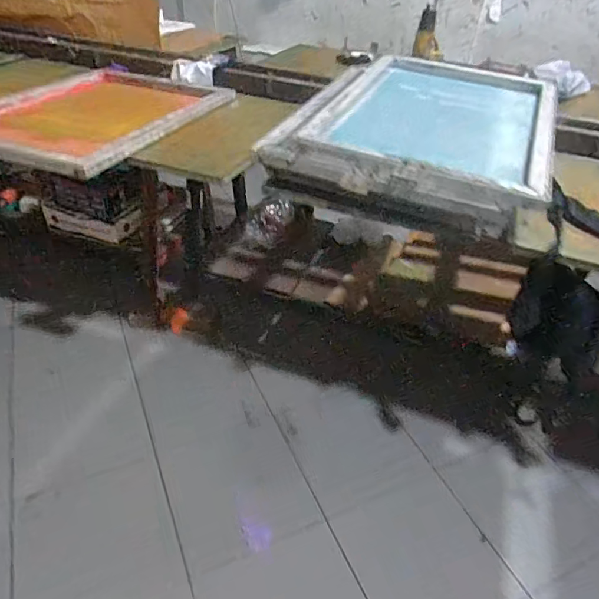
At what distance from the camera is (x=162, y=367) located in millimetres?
1899

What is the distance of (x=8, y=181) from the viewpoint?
2157mm

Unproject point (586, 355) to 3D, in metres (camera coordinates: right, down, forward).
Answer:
(0.989, 0.194, 1.618)

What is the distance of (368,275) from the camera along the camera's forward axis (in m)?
1.813

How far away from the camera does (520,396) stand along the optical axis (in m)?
1.668

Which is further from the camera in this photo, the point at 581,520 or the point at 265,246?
the point at 265,246

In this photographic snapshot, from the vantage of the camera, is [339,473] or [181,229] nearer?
[339,473]

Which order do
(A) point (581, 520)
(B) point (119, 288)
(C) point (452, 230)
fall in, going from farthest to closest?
(B) point (119, 288)
(A) point (581, 520)
(C) point (452, 230)

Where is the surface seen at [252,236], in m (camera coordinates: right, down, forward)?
(-0.208, -0.281, 2.077)

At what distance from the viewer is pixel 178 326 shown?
202.8cm

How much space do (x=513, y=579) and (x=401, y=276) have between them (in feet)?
3.248

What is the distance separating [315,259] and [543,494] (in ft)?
3.929

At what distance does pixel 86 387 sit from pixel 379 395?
1115 millimetres

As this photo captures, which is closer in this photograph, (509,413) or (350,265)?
(509,413)

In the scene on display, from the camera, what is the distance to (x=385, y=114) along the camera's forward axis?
1.114 metres

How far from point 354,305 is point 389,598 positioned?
98.8 centimetres

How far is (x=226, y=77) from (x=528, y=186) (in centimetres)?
111.9

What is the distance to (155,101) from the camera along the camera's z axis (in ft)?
4.329

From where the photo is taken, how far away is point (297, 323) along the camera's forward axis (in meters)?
1.972

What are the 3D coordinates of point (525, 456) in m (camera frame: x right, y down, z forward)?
(0.790, 0.549, 1.640)

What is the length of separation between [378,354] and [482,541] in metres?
0.704

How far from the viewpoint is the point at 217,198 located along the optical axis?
6.934ft

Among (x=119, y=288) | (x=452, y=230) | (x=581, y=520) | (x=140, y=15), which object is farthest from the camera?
(x=119, y=288)
